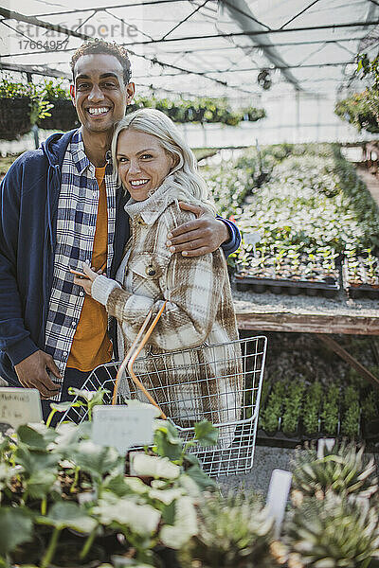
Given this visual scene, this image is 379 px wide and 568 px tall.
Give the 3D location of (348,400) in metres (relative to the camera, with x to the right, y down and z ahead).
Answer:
(0.91, 0.67, 2.88)

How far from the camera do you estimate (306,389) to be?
3.12 m

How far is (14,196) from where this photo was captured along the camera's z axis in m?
1.47

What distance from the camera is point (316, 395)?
2904 millimetres

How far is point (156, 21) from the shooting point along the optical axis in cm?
625

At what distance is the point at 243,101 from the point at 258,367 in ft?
36.1

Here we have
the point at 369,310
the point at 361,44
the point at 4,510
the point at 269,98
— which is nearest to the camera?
the point at 4,510

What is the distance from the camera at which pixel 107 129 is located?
56.6 inches

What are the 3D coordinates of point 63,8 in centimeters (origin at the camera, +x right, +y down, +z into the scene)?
(-130, -286, 522)

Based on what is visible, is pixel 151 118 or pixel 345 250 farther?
pixel 345 250

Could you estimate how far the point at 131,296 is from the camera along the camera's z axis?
1.25 meters

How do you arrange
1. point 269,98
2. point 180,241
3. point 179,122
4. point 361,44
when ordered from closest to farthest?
point 180,241 → point 361,44 → point 179,122 → point 269,98

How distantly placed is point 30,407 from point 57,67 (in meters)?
8.06

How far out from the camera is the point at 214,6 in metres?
5.58

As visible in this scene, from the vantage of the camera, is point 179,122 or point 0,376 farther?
point 179,122

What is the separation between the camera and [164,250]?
1281 millimetres

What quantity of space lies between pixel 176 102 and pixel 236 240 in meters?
7.80

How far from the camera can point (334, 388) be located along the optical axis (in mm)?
2961

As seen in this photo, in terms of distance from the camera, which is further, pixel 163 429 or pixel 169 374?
pixel 169 374

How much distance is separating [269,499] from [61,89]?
467 centimetres

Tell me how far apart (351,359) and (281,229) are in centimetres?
134

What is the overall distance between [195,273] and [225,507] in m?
0.63

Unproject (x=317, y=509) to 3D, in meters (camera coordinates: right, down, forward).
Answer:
(0.18, 0.32, 0.72)
